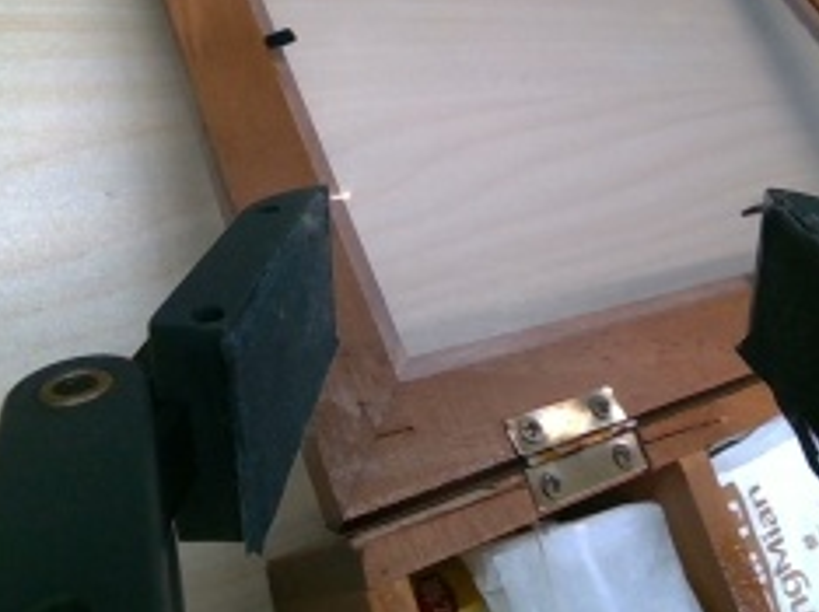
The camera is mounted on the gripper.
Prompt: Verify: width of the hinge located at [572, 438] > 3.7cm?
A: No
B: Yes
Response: A

